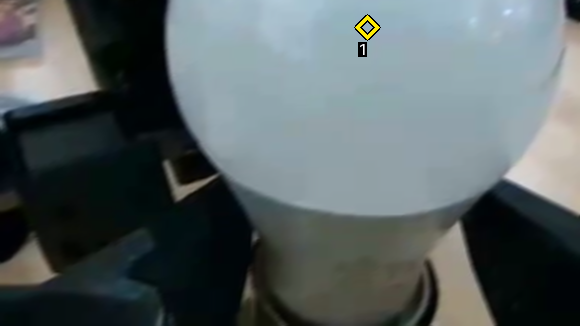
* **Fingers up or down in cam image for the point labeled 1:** Up
